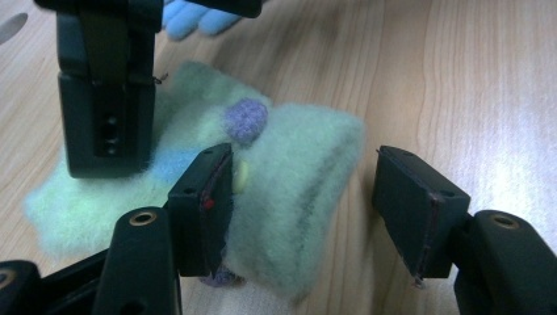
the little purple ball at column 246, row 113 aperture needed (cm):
1.6
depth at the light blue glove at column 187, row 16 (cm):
19.2
